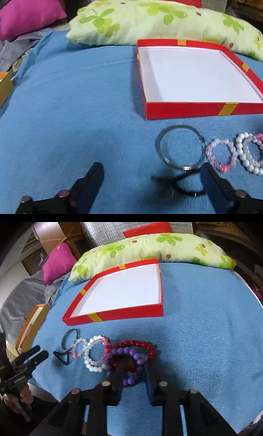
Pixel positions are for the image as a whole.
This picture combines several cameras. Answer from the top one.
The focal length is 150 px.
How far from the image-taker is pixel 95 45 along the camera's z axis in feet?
1.460

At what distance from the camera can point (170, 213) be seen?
0.115 meters

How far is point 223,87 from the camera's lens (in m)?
0.241

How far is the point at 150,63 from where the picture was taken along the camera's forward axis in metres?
0.312

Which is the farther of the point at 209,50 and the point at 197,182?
the point at 209,50

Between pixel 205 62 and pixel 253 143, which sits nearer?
pixel 253 143

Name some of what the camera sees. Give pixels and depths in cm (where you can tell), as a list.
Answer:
- thin silver metal bangle (180,147)
- blue cloth table (68,117): 21.9 cm
- black cord (184,184)

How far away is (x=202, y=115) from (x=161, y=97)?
0.070 meters

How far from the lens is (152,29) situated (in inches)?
14.72

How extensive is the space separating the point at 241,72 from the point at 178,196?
1.103 ft

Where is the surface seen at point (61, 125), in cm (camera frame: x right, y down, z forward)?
(-11.2, 2.5, 20.9)

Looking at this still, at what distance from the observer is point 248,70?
261 millimetres

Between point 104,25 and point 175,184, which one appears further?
point 104,25

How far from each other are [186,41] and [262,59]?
1.141 ft

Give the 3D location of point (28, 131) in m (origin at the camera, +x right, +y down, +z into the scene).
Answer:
(-0.186, 0.034, 0.208)

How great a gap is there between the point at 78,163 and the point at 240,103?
9.55 inches

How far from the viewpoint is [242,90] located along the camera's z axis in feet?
0.771

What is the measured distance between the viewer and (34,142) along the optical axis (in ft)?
0.624
